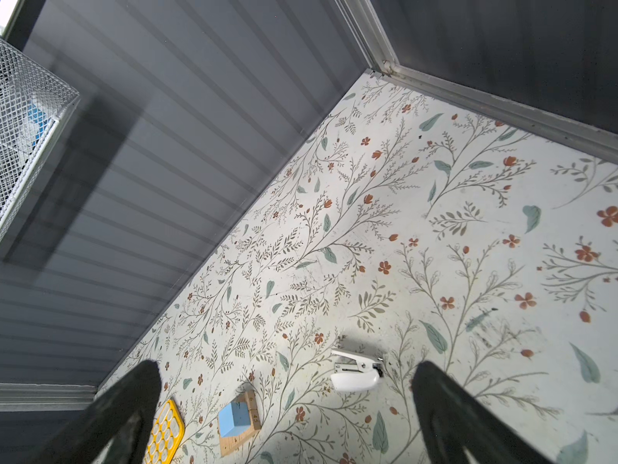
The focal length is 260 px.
<question>From the camera's point of view, which is nearer: the spot at pixel (480, 17) or the spot at pixel (90, 119)? Use a full sentence.</question>
<answer>The nearer to the camera, of the spot at pixel (480, 17) and the spot at pixel (90, 119), is the spot at pixel (480, 17).</answer>
<question>From the camera's point of view, which is nearer: the spot at pixel (291, 104) or the white staple remover at (354, 371)? Use a full sentence.</question>
<answer>The nearer to the camera, of the spot at pixel (291, 104) and the white staple remover at (354, 371), is the white staple remover at (354, 371).</answer>
<question>From the camera's point of view, which is nearer: the spot at pixel (424, 179) or the spot at pixel (530, 369)? Use a full sentence.</question>
<answer>The nearer to the camera, of the spot at pixel (424, 179) and the spot at pixel (530, 369), is the spot at pixel (530, 369).</answer>
<question>From the camera's point of view, which is nearer: the spot at pixel (505, 37) or the spot at pixel (150, 160)? Use a full sentence.</question>
<answer>The nearer to the camera, of the spot at pixel (505, 37) and the spot at pixel (150, 160), is the spot at pixel (505, 37).</answer>
<question>I need the actual distance from the white staple remover at (354, 371) to the spot at pixel (480, 17), not the on-screen one. Give it in cm. Use a full sentence.</question>
<answer>In the real scene, the white staple remover at (354, 371) and the spot at pixel (480, 17) are separated by 39.9 cm, point to point.</answer>
